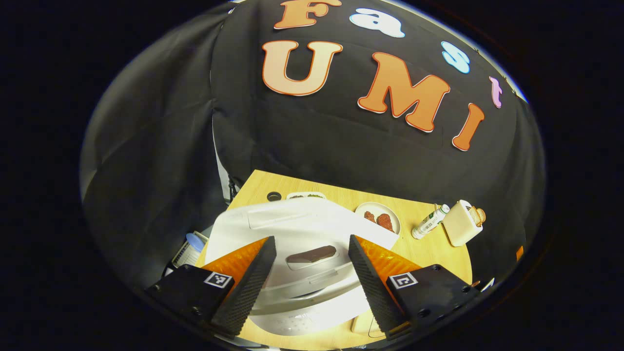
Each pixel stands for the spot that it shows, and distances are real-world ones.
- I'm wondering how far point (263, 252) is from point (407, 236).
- 48.1 cm.
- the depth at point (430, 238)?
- 39.3 cm.
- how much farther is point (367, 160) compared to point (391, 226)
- 17.7 cm.
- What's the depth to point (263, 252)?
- 11.6 cm.
